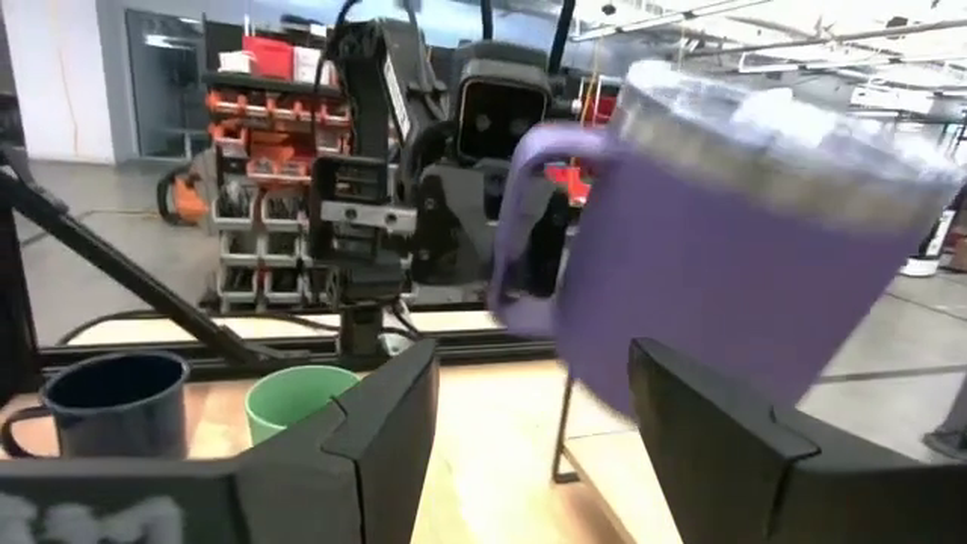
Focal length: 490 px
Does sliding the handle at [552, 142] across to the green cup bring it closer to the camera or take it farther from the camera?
farther
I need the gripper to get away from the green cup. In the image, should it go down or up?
up
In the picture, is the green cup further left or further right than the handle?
left
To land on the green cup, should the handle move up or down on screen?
down
